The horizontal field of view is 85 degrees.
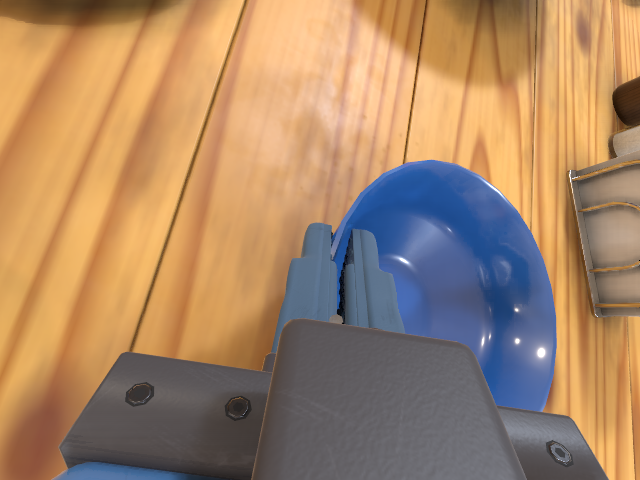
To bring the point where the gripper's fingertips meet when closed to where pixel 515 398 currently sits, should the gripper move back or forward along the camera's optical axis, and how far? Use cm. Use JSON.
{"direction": "forward", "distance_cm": 2.4}

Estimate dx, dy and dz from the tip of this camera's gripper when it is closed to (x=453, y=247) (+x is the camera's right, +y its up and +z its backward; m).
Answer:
(0.075, 0.001, -0.058)

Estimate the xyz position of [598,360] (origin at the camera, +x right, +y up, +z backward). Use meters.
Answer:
(0.262, -0.113, -0.329)

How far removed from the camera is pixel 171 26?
0.22 meters

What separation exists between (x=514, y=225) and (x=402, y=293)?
0.07 meters

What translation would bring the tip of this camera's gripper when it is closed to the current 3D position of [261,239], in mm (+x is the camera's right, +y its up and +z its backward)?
(-44, 6, -59)

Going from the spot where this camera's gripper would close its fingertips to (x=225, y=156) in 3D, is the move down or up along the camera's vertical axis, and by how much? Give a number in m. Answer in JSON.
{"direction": "up", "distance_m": 0.058}

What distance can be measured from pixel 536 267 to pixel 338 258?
4.43 inches

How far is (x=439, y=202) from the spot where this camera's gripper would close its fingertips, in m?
0.08

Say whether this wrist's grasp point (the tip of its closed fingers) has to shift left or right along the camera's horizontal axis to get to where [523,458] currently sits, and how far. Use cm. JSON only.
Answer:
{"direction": "right", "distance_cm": 3.0}

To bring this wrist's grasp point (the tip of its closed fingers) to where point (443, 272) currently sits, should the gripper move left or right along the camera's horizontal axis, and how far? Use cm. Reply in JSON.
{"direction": "right", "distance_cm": 7.0}

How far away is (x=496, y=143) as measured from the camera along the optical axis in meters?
0.33

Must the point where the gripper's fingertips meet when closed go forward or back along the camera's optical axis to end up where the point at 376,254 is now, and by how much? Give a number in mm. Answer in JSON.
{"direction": "back", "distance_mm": 22}

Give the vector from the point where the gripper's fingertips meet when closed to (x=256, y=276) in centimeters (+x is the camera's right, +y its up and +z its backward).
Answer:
(-4.6, -1.6, -5.4)

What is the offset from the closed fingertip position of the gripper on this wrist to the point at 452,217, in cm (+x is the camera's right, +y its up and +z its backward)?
(7.1, 1.9, -4.8)

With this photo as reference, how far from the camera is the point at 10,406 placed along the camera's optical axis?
156 millimetres

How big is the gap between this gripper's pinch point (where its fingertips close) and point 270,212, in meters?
0.08

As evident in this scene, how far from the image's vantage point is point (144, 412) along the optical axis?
6.1cm

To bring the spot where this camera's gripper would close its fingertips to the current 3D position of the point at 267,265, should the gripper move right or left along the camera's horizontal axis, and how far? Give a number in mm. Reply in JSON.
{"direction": "left", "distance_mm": 40}

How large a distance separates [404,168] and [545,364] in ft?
0.42
